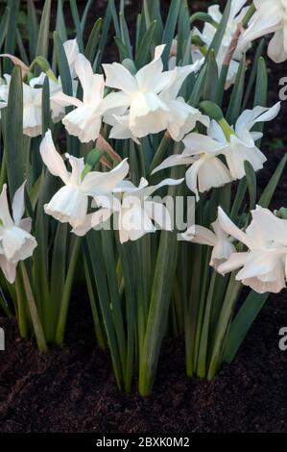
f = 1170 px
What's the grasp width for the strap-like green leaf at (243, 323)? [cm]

1.1 cm

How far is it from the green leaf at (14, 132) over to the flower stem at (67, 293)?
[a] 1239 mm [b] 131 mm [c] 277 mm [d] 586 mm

b

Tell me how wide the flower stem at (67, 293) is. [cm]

0.5 cm

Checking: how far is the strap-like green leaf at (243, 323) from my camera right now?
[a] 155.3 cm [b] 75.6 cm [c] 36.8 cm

b

